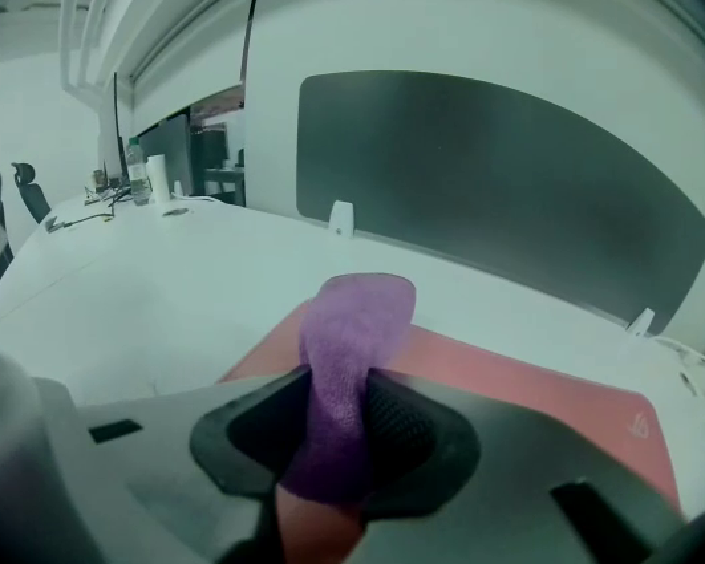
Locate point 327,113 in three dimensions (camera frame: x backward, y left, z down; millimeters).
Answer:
(-234, 34, -244)

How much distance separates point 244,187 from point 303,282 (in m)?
0.74

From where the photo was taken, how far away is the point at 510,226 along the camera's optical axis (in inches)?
8.80

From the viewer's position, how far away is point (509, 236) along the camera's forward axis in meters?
0.23

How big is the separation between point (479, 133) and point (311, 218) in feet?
0.93

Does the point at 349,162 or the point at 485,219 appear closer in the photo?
the point at 485,219

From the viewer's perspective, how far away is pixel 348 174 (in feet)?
0.90

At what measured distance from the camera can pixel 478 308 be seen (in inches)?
8.22

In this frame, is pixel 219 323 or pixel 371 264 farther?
pixel 371 264

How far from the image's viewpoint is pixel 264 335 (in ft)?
0.49

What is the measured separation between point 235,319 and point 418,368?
6.03 inches

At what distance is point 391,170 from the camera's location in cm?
24.9

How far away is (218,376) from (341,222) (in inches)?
10.46

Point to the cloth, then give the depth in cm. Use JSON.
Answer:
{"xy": [356, 344], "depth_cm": 10.8}

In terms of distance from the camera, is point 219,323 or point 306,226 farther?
point 306,226

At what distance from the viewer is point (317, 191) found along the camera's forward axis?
0.31 metres

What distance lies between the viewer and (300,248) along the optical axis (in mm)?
277

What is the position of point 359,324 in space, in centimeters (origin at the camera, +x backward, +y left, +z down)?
(-11.5, -0.4, 2.5)
